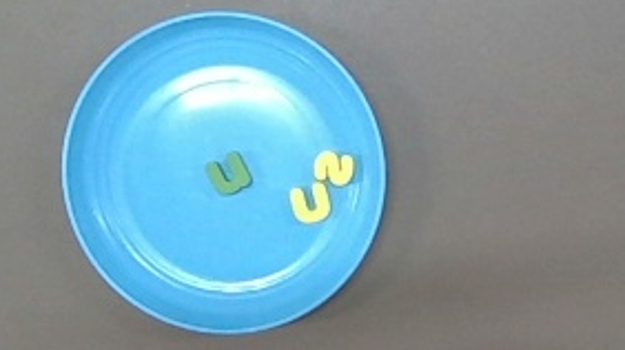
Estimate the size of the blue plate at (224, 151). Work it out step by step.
Actual size ≈ 19.7 cm
Opposite edges: (63, 173), (384, 173)
Size in the image = 384 − 63 = 321 px
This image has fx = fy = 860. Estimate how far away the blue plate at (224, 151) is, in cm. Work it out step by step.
Distance from the camera = focal length × actual size ÷ size in the image = 860 × 19.7 ÷ 321 = 52.8 cm
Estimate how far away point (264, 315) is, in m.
0.541
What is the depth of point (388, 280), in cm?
55.9
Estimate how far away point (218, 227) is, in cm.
54.7
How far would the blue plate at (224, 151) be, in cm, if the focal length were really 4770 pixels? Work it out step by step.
Distance from the camera = focal length × actual size ÷ size in the image = 4770 × 19.7 ÷ 321 = 292.7 cm
